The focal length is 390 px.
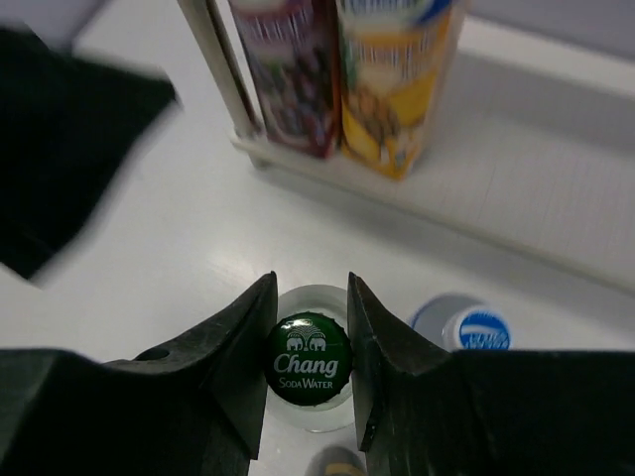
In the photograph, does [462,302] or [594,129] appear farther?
[594,129]

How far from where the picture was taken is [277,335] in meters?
0.117

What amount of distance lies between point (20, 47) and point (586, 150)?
1.424 ft

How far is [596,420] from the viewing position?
0.030 m

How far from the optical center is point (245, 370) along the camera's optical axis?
0.302 ft

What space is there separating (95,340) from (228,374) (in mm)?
412

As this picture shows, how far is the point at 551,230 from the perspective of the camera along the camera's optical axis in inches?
13.82

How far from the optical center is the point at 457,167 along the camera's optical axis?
1.242ft

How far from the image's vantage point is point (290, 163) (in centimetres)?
39.5

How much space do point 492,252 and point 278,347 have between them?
13.99 inches

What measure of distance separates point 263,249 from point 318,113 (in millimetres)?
171

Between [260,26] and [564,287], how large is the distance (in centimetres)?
37.4

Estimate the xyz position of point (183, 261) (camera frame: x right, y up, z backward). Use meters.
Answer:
(-0.160, -0.028, -0.434)

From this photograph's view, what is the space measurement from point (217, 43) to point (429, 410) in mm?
319

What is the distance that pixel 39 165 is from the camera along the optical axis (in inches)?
4.27

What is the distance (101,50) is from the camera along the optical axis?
551 mm

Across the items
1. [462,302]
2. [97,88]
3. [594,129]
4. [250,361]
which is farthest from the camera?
[594,129]

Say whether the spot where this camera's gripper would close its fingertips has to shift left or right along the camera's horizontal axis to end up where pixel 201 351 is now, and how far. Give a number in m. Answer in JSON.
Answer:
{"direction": "left", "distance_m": 0.019}

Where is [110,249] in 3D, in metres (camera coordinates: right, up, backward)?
(-0.248, -0.015, -0.445)

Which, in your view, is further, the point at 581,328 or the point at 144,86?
the point at 581,328

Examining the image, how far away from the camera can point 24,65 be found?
100 millimetres

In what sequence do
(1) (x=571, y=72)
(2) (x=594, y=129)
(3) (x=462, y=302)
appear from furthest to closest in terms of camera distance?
(1) (x=571, y=72) > (2) (x=594, y=129) > (3) (x=462, y=302)

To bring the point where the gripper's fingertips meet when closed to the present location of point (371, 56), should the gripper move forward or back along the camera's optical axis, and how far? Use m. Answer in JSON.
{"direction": "forward", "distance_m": 0.091}

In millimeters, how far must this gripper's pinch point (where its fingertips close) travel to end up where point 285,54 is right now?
185

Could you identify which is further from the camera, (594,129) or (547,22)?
(547,22)

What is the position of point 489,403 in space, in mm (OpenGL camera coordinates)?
(13, -13, -31)

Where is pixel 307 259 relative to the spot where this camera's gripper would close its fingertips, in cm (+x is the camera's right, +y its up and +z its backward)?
(-1.5, -0.7, -27.6)
